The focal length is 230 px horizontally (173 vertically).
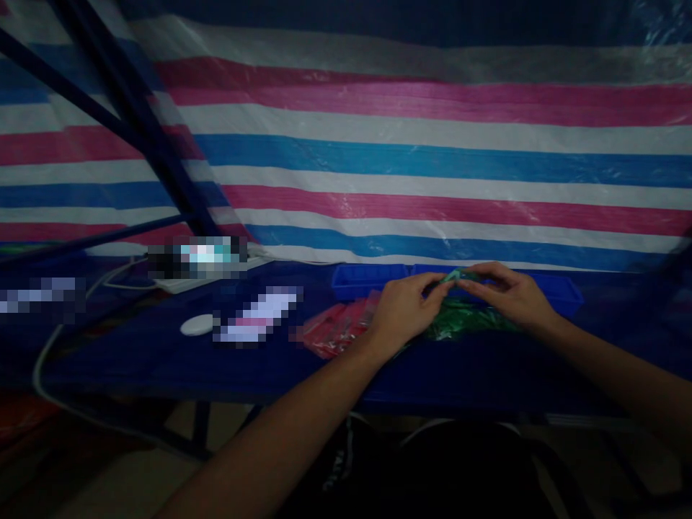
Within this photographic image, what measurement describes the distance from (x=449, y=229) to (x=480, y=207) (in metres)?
0.099

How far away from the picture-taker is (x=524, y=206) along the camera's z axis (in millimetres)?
470

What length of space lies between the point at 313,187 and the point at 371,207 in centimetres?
13.5

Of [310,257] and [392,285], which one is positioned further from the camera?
[310,257]

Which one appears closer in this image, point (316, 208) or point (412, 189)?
point (412, 189)

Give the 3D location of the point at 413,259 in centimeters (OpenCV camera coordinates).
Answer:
(17.5, 0.0, 58.5)

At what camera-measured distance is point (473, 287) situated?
291 mm

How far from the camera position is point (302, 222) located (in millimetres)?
648

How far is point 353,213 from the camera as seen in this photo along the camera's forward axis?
0.556 metres

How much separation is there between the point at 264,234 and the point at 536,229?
27.87 inches

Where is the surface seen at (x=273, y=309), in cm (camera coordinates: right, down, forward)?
(-12.9, 12.4, 48.3)

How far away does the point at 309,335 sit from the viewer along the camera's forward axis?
1.165ft

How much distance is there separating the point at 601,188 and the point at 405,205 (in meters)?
0.422

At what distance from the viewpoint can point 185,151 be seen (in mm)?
564

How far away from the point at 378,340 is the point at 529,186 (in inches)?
21.10

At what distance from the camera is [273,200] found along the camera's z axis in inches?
25.01

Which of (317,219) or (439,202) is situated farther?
(317,219)

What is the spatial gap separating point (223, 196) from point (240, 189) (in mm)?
44

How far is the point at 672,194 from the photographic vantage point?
0.343 meters

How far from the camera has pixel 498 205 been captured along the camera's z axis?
48.6cm

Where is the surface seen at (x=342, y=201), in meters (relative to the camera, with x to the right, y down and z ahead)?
(-0.002, -0.172, 0.540)
